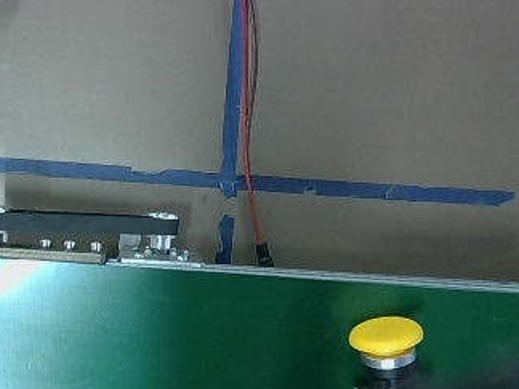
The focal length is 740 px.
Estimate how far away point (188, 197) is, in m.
0.481
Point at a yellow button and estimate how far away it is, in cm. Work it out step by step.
Position in the image: (388, 335)
Opposite edges: (350, 337), (422, 337)
Size in pixels = 422 - 350 = 72 px
Actual size ≈ 3.9 cm
Distance = focal length * actual size / size in pixels = 740 * 3.9 / 72 = 40.1 cm
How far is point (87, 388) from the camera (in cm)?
42.6
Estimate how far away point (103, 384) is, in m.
0.425
